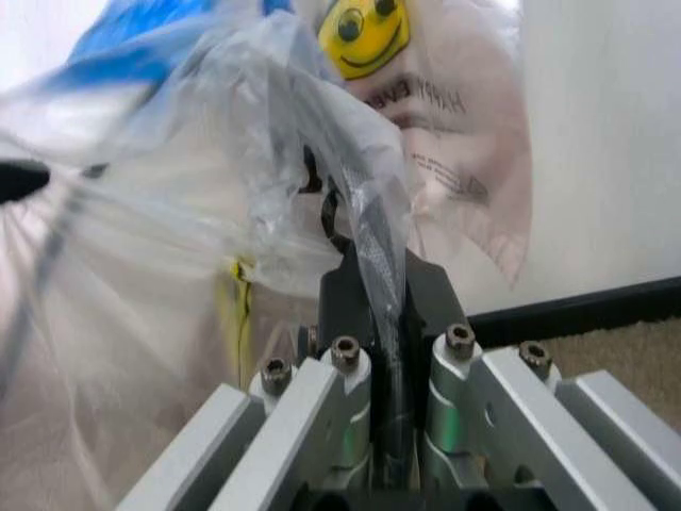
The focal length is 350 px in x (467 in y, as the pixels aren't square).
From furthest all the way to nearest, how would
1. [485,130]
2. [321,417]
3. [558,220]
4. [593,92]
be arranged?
[558,220]
[593,92]
[485,130]
[321,417]

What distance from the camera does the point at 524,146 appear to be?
0.791 ft

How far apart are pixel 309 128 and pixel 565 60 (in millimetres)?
312

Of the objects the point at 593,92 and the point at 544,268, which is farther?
the point at 544,268

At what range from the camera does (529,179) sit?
0.250 m

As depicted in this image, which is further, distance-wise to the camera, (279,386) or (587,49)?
(587,49)

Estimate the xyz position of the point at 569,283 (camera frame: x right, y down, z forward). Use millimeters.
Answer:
(292, 24, 428)

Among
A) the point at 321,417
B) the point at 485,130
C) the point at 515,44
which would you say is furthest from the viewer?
the point at 485,130

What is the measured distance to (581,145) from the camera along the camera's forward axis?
347 millimetres

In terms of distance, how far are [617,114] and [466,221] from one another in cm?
16.3

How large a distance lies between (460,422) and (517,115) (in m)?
0.201

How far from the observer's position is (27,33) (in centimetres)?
37.6

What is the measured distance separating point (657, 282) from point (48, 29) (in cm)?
72.6

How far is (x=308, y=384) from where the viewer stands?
2.85 inches

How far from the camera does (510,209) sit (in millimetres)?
278

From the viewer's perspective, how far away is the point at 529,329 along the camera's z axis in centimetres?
46.3

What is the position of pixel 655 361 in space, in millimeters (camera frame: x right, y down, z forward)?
(381, 93, 407)

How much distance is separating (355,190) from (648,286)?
0.480 m

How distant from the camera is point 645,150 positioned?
1.118ft

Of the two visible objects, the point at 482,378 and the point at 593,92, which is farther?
the point at 593,92

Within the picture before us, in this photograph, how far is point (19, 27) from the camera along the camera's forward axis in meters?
0.373

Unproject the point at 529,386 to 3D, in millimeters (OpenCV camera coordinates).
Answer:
(39, 20, 70)

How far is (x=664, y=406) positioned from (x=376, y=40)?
0.431 metres
